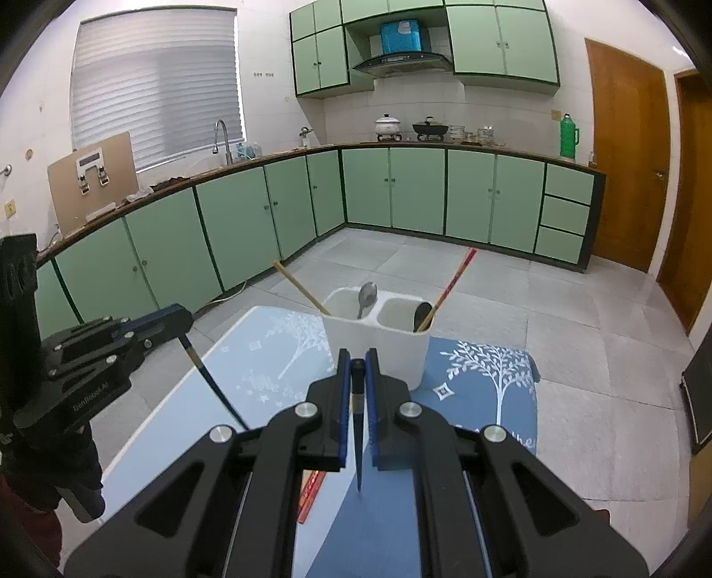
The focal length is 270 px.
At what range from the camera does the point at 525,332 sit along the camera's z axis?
1135mm

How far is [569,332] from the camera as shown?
1.081 m

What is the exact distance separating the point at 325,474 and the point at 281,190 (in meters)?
1.757

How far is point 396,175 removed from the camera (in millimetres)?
2001

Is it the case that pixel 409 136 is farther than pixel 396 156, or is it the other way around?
pixel 409 136

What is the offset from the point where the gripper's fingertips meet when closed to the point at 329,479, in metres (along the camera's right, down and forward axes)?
(-0.035, 0.191, 0.141)

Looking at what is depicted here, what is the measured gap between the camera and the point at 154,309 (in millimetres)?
1163

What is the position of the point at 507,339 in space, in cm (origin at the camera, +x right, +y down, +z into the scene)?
(70.0, 22.6, 112.1)

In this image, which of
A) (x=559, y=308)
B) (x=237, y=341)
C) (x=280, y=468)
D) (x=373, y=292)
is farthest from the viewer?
(x=559, y=308)

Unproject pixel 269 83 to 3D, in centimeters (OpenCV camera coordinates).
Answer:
(-79.9, -187.8, 184.0)

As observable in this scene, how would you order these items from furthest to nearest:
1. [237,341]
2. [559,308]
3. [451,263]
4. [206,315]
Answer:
[451,263]
[206,315]
[559,308]
[237,341]

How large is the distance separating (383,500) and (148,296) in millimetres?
1439

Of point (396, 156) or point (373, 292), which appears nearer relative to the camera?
point (373, 292)

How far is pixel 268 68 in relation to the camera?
1.757 m

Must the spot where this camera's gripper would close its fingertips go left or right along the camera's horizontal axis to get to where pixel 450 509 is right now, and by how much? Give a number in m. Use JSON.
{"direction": "right", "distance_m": 0.018}

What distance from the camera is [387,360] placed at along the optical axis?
1.180 feet

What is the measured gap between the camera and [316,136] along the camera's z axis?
2506 mm

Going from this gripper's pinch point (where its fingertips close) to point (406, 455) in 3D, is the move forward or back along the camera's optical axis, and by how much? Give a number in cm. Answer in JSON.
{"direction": "back", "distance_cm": 6.6}

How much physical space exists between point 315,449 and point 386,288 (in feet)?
4.997

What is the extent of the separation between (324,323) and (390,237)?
6.446 ft

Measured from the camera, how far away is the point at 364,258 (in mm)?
1915

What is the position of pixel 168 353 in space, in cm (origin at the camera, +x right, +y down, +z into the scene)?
(-102.0, 33.8, 119.2)

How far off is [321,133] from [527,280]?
2467mm

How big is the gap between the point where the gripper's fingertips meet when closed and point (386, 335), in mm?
203

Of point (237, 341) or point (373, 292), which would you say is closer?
point (373, 292)

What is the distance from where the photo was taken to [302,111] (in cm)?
228.3

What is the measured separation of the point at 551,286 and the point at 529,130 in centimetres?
133.0
